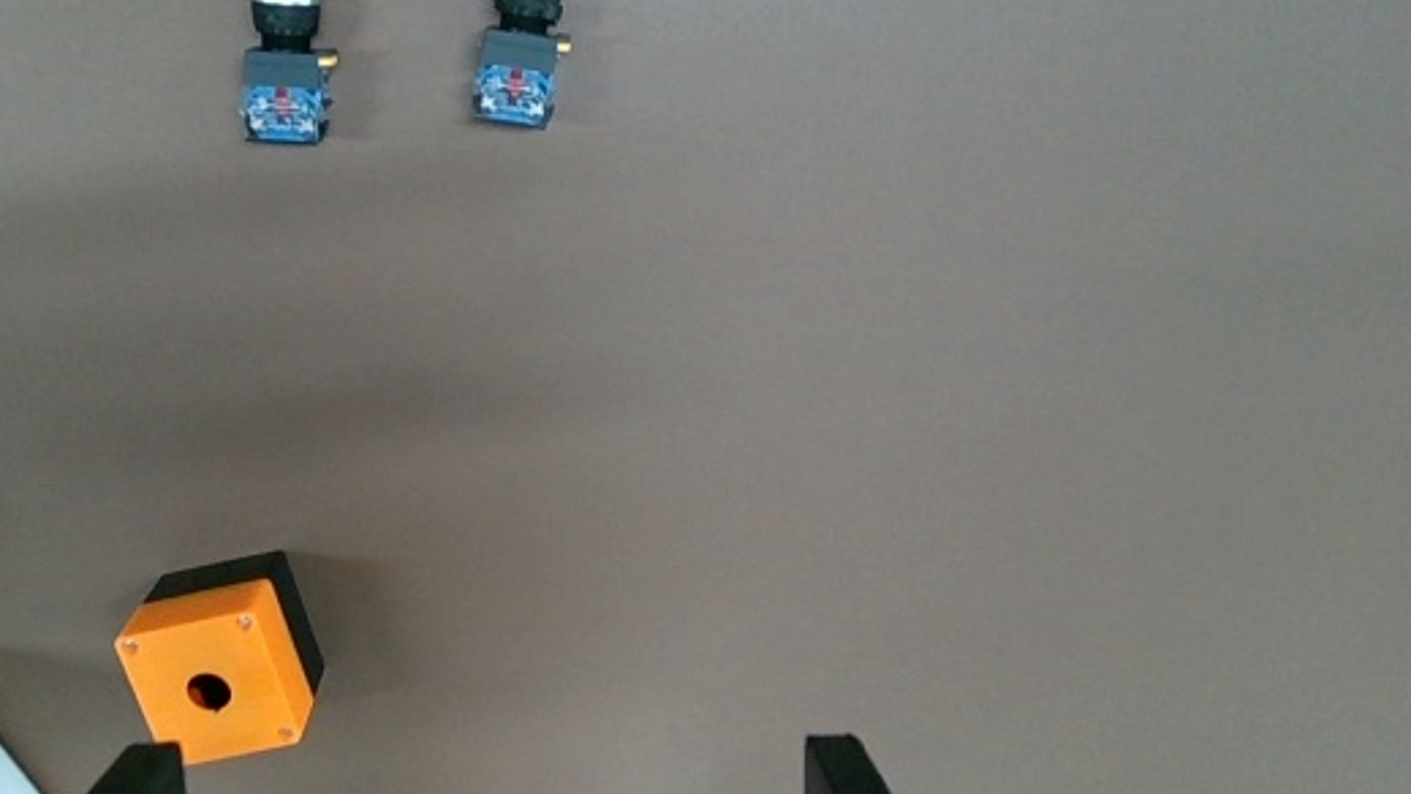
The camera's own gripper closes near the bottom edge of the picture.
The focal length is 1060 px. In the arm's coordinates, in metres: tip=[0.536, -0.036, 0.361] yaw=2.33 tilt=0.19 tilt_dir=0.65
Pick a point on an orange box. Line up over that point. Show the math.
Orange box: at (218, 648)
Where the gripper would land: (550, 272)
Offset right in the image: about -0.162 m
Offset up in the image: about -0.170 m
Image right, in the arm's axes = (cos(yaw), sin(yaw)) = (cos(2.33), sin(2.33)) = (-0.688, 0.725)
Image up, in the arm's axes = (-sin(yaw), cos(yaw)) = (-0.725, -0.688)
Move = offset right * image right + offset up * image up = -0.162 * (-0.688, 0.725) + (-0.170) * (-0.725, -0.688) = (0.235, 0.000) m
Goal = tip + move = (0.536, -0.036) + (0.235, 0.000) = (0.771, -0.036) m
Length of the move = sqrt(0.235^2 + 0.000^2) = 0.235 m
Lined up already (within 0.02 m)? 0.235 >= 0.02, so no
